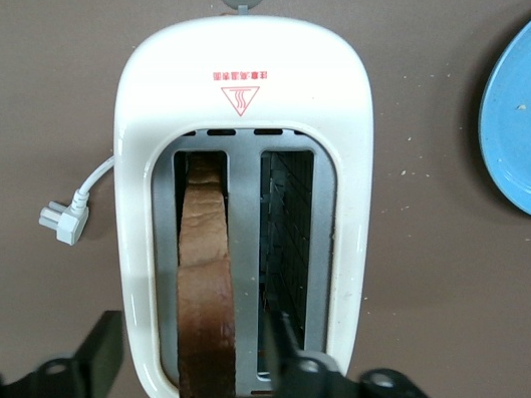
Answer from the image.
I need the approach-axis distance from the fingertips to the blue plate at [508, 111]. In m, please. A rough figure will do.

Approximately 0.17m.

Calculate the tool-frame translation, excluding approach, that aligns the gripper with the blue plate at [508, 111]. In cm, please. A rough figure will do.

Shift 26cm to the right and 11cm up.

